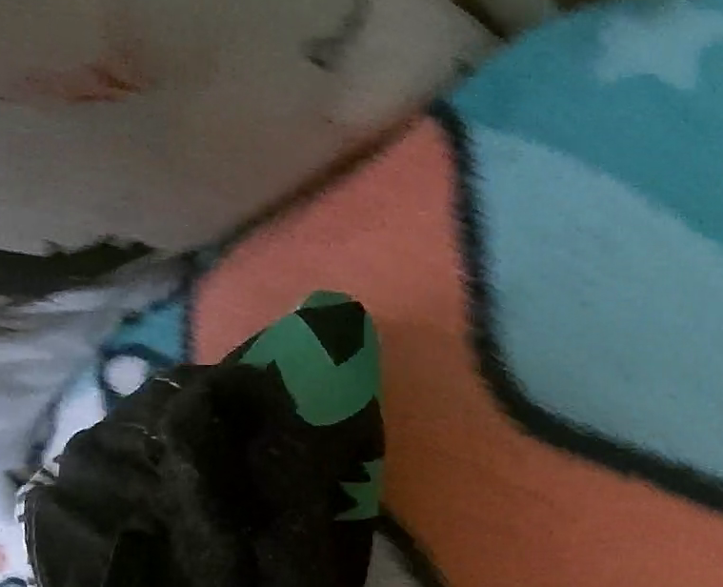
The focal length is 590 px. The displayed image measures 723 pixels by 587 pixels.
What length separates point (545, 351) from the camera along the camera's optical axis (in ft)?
0.52

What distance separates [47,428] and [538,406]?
0.28 meters

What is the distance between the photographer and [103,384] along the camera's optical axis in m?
0.27

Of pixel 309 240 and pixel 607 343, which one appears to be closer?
pixel 607 343

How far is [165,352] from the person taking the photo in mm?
252

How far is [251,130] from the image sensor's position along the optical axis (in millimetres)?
172

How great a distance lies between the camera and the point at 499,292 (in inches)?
6.78

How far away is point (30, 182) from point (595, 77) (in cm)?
17.8

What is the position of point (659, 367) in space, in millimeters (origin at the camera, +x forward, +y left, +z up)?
(140, -80, -15)

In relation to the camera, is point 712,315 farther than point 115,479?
Yes

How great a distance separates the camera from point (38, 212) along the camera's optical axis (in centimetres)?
15.2

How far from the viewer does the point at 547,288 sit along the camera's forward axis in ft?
0.54

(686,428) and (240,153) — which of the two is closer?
(686,428)

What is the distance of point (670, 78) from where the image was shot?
6.37 inches

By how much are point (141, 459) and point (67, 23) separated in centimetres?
9.9

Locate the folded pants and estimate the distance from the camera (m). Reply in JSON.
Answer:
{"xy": [221, 501], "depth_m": 0.097}

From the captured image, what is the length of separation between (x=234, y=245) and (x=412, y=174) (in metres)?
0.09

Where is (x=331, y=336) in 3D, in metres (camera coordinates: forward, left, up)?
(0.132, 0.007, -0.010)
